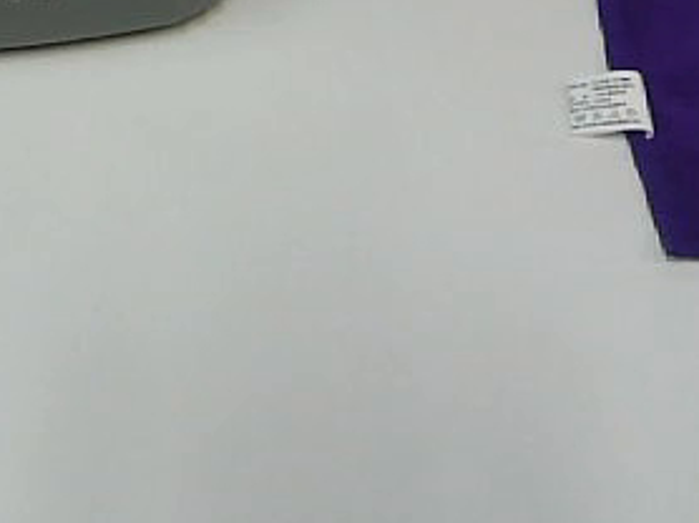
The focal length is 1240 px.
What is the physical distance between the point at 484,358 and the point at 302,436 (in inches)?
2.56

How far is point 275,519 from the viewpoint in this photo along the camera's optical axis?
373 mm

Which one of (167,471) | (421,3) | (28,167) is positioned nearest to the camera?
(167,471)

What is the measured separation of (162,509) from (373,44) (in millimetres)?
200

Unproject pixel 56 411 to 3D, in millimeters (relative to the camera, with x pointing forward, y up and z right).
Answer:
(384, -46, -90)

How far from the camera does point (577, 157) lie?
45.8 centimetres

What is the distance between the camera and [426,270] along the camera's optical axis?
0.424 m

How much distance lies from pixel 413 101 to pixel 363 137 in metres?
0.026

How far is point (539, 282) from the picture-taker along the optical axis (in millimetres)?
427

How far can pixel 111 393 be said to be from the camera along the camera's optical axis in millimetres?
389

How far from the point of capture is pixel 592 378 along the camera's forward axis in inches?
16.11

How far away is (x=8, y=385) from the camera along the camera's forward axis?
0.387 m

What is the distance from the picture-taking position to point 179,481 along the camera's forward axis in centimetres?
37.6

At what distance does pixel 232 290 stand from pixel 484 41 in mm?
151

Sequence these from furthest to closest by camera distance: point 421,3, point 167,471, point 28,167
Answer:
point 421,3 > point 28,167 > point 167,471

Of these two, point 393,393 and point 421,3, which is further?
point 421,3

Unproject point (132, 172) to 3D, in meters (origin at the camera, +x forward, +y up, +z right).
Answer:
(0.435, 0.031, -0.077)

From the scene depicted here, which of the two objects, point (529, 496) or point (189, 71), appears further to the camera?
point (189, 71)

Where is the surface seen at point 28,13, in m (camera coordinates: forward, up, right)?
(0.436, 0.089, -0.116)

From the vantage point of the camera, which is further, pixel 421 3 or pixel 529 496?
pixel 421 3

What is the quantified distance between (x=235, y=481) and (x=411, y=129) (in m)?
0.150

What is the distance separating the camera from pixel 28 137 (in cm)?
43.9

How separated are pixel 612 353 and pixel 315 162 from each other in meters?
0.119
